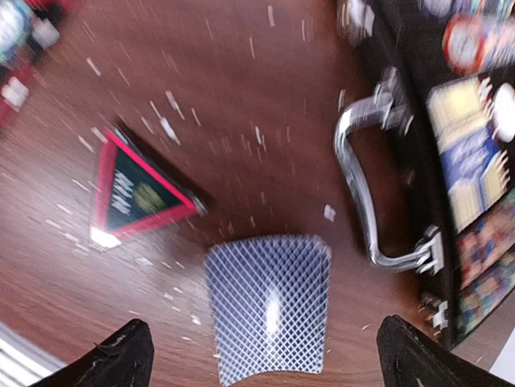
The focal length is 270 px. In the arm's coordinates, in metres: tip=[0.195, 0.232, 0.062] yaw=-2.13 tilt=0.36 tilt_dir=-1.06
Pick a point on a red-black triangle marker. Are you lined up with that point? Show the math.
Red-black triangle marker: pixel (138, 199)
Spot straight below the gripper: (249, 286)
Offset right in the image ≈ -0.055 m
Offset up in the image ≈ 0.048 m
Image right, in the arm's axes = (cos(yaw), sin(yaw)) = (cos(-2.13), sin(-2.13)) = (-0.531, -0.848)
Image up, in the arm's axes = (-sin(yaw), cos(yaw)) = (0.848, -0.531)
Move = offset right × image right + offset up × image up = -0.055 × (-0.531, -0.848) + 0.048 × (0.848, -0.531) = (0.070, 0.021) m
Target = tip + move = (0.195, 0.232) + (0.070, 0.021) = (0.265, 0.253) m
Length of the move = √(0.070² + 0.021²) = 0.073 m
Lined up (within 0.02 m)? 0.073 ≥ 0.02, so no
